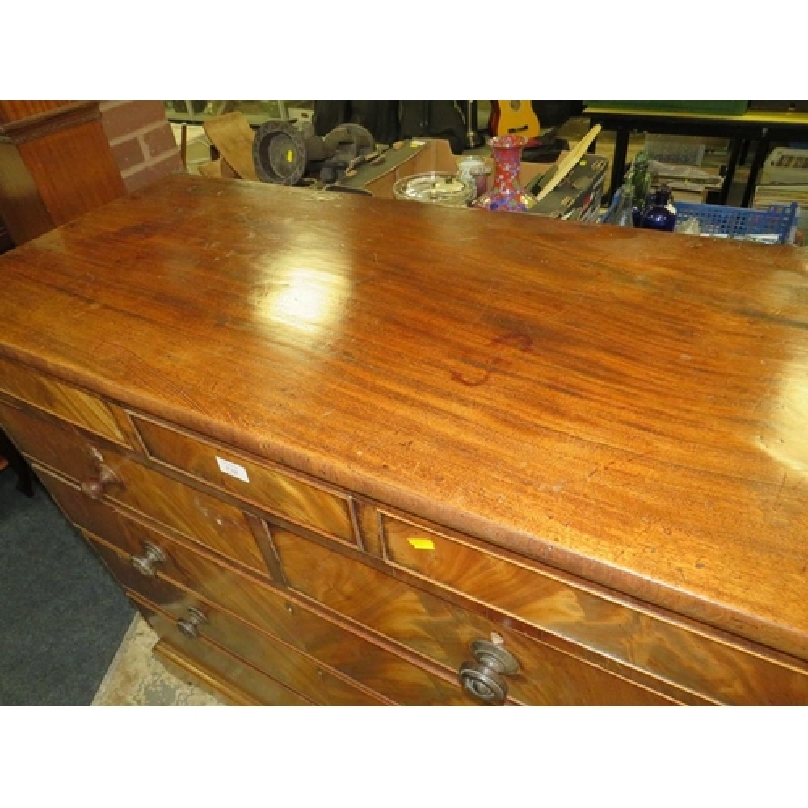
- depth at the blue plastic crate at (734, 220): 182.6 cm
